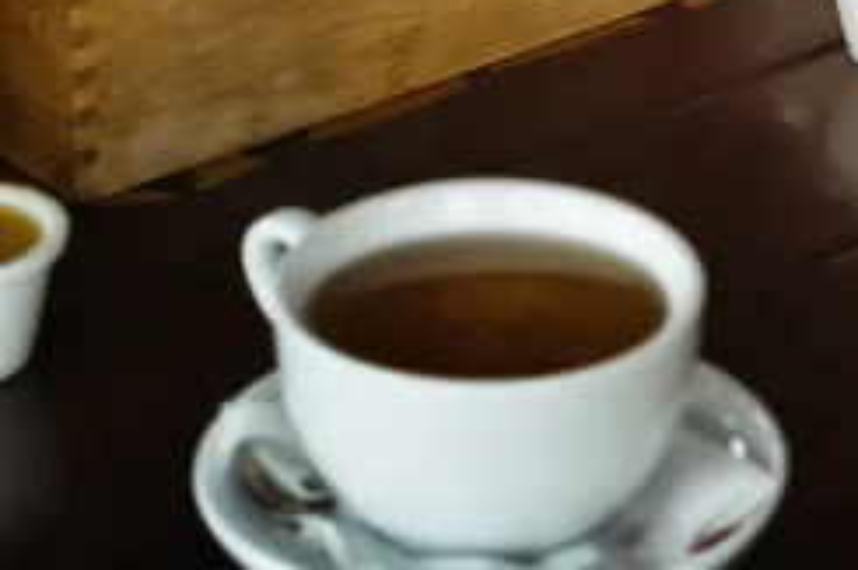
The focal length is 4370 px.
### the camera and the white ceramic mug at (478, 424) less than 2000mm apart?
Yes.

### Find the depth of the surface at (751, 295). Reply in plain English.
In this image, the depth of the surface at (751, 295) is roughly 127.4cm.

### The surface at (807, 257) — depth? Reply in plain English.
Relative to the camera, the surface at (807, 257) sits at a depth of 129.3cm.

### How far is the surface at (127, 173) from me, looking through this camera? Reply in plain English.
The surface at (127, 173) has a depth from the camera of 130.0cm.

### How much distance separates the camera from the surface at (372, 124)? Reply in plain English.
The estimated depth of the surface at (372, 124) from the camera is 134.4cm.

